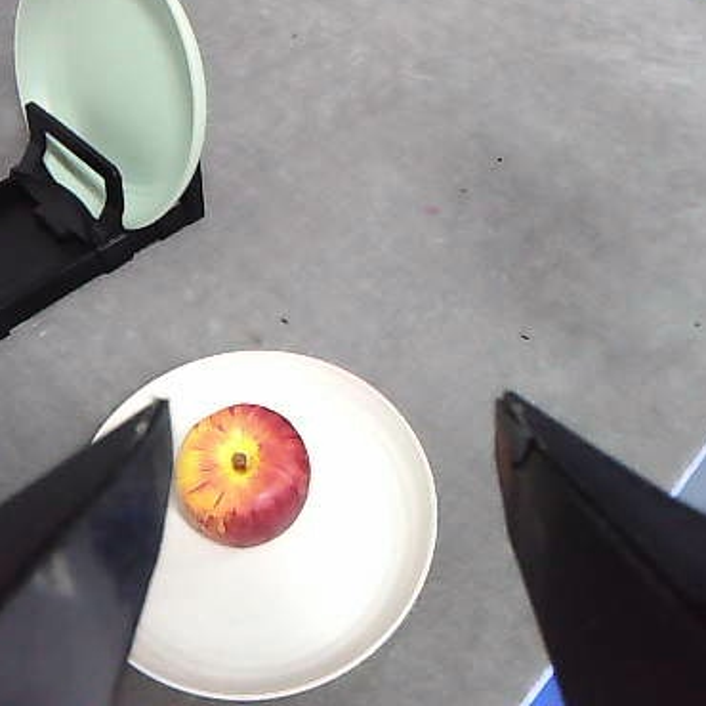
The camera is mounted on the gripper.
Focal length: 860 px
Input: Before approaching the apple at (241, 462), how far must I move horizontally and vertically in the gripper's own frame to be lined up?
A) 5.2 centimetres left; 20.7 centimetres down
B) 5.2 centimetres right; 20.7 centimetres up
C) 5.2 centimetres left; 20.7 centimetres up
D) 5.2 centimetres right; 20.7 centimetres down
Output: A)
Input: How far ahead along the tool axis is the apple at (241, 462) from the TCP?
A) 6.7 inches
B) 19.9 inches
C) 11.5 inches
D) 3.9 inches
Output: C)
